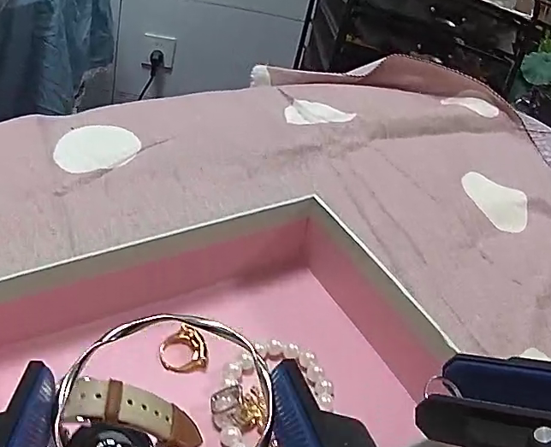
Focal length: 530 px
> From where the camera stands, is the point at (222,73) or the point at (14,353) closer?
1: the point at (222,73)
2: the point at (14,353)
2
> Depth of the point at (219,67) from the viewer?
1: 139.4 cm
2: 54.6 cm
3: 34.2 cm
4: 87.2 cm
1
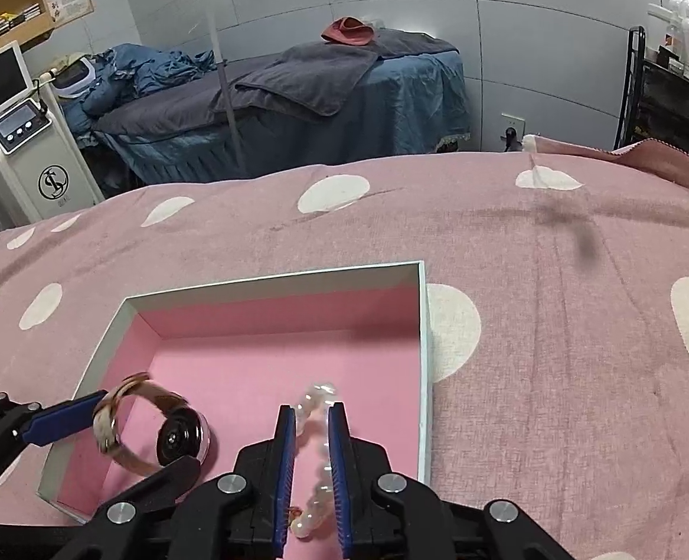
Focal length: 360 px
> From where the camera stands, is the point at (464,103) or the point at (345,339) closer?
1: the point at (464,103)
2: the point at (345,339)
2
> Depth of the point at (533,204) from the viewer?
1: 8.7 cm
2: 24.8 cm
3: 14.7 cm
2
